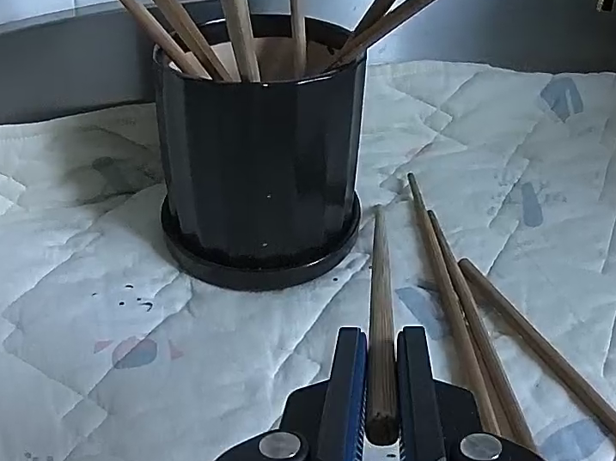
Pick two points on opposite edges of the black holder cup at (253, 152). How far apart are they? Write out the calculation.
Real span ≈ 9.7 cm
Opposite edges: (160, 152), (357, 152)
Apparent span = 357 − 160 = 197 px
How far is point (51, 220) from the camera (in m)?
0.278
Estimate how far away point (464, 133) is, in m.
0.402
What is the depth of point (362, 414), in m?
0.101
